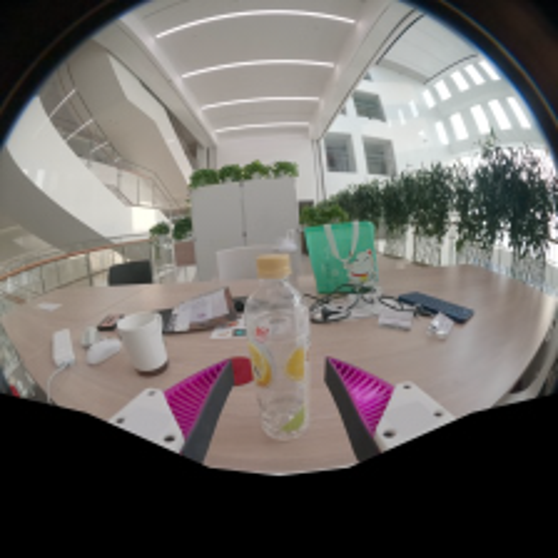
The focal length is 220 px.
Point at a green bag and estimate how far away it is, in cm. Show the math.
Position in the image: (342, 252)
Edge pixels: (338, 226), (346, 282)
Span in pixels = sqrt((346 - 338)^2 + (282 - 226)^2) = 57 px
True span: about 20.4 cm
Depth = focal length * true span / span in pixels = 220 * 20.4 / 57 = 78.7 cm
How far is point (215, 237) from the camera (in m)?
3.108
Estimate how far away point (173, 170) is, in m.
5.600
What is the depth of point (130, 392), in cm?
27.9
